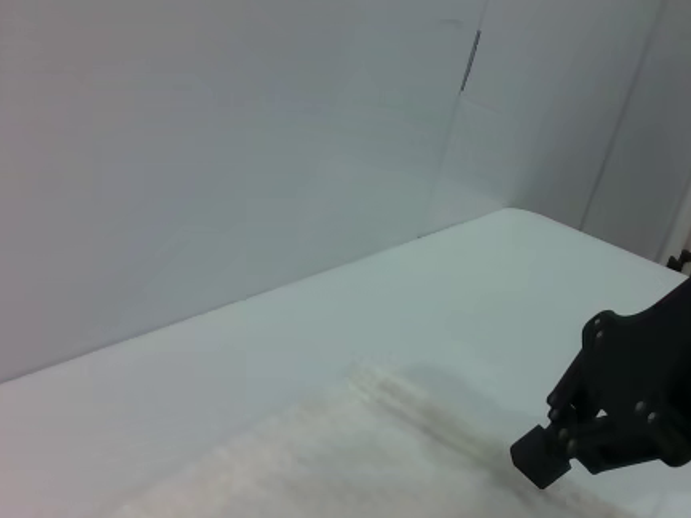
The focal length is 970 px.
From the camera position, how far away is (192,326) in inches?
20.85

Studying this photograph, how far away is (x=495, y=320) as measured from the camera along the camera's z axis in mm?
624

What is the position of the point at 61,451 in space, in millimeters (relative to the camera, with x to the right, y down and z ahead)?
(-116, 79, 407)

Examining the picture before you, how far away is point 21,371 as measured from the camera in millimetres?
450

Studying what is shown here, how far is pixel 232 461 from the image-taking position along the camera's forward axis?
423 millimetres

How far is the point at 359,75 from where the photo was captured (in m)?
0.57

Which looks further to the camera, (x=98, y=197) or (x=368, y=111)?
(x=368, y=111)

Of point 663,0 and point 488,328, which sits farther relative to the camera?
point 663,0

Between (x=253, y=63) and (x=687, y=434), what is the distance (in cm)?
26.7

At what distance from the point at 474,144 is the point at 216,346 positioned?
1.006ft

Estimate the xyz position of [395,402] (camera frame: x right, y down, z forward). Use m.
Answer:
(0.026, 0.074, 0.500)

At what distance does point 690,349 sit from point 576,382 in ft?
0.17

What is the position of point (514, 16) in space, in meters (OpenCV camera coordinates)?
(0.121, -0.173, 0.698)

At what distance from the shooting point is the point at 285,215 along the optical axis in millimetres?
569

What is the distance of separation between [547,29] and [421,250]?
0.666ft

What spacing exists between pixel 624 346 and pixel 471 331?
0.728 ft

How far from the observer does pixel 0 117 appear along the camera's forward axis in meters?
0.38

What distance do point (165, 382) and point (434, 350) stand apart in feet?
0.54

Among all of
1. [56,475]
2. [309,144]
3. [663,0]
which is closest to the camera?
[56,475]

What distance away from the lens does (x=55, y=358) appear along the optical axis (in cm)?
46.3

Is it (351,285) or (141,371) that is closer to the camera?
(141,371)

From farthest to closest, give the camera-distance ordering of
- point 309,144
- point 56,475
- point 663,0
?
1. point 663,0
2. point 309,144
3. point 56,475

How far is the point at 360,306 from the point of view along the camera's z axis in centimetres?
60.0
